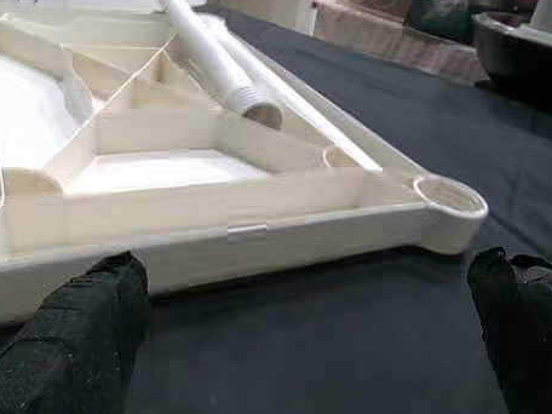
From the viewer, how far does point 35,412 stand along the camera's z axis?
59mm

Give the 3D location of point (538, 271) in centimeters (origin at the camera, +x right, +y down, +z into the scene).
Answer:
(4.7, 1.2, 8.8)

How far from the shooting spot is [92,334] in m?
0.074

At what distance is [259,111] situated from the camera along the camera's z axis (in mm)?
332

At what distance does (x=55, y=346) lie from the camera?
0.222ft

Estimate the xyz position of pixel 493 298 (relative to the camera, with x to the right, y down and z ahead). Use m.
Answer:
(0.042, 0.018, 0.095)

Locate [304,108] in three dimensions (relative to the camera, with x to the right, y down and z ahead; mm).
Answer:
(21, -74, 367)

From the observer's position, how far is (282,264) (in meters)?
0.224

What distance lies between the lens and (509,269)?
3.58 inches

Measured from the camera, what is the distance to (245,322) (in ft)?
0.667

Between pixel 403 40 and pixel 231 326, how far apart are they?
2.922 ft

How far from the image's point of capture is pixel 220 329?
0.647ft

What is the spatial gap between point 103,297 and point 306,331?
13.9cm

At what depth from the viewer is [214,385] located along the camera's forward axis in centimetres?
17.8
